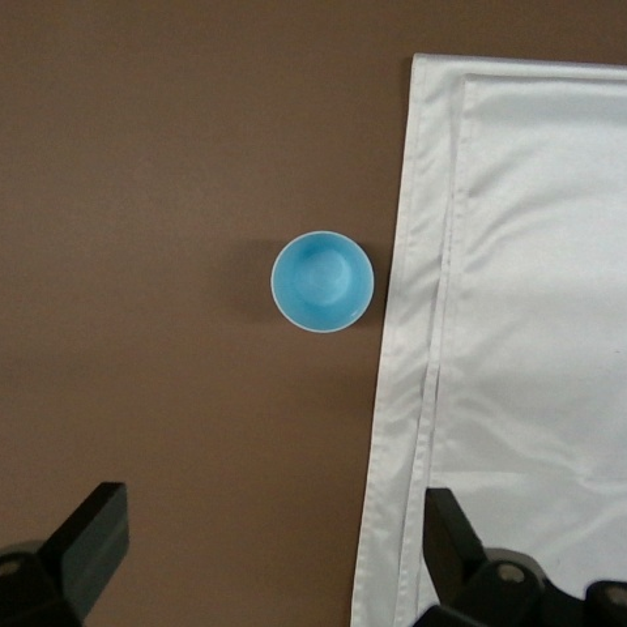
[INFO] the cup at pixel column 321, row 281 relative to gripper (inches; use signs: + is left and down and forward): [-0.9, -2.8, 11.9]
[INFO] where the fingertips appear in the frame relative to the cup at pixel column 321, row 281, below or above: below
